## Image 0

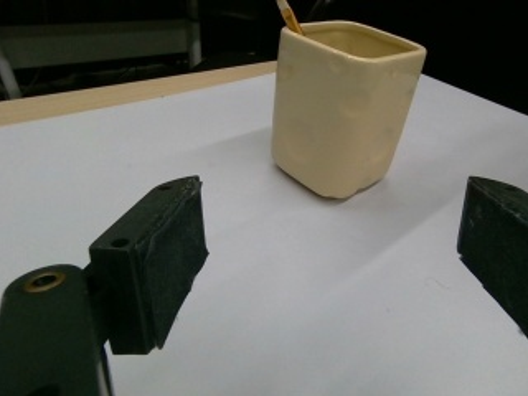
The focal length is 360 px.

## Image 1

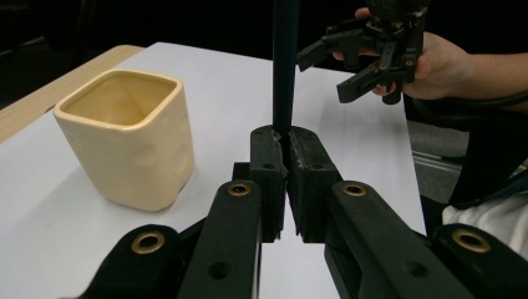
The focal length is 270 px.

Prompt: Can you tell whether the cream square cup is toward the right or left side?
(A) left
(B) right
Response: (A) left

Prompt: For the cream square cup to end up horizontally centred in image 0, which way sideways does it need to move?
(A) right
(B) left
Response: (B) left

